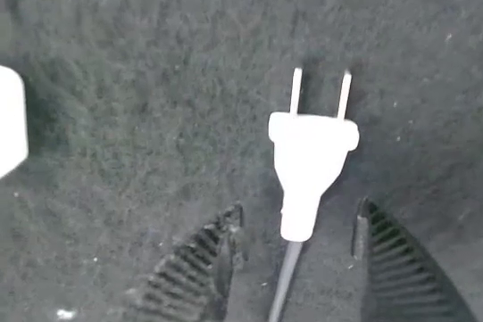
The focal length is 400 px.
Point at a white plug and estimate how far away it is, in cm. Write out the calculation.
Location: (312, 144)
Edges: (274, 157), (355, 148)
Apparent size = √((355 − 274)² + (157 − 148)²) = 81 px
Real size ≈ 2.4 cm
Depth = focal length × real size / apparent size = 400 × 2.4 / 81 = 11.9 cm
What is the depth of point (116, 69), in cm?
11.2
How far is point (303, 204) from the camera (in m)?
0.120
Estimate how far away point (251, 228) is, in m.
0.135
